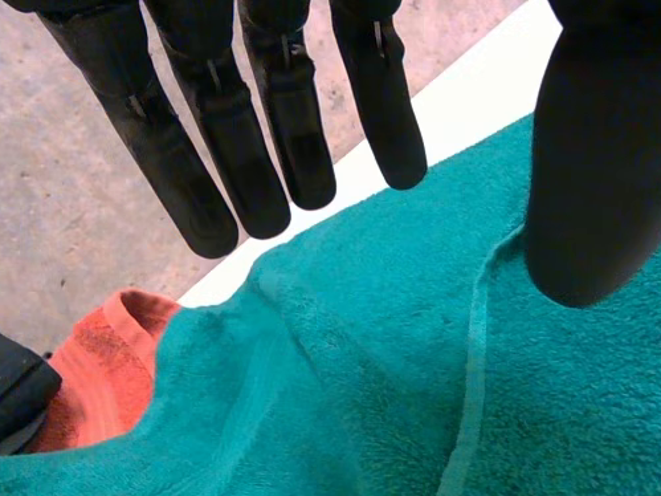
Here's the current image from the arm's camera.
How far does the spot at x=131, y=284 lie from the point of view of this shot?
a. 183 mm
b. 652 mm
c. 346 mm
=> b. 652 mm
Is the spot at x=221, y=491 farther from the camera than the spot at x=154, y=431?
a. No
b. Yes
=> a. No
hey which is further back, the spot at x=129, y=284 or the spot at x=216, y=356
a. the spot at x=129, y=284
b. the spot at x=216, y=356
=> a. the spot at x=129, y=284
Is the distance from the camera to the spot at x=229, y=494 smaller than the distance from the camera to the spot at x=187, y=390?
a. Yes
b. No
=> a. Yes
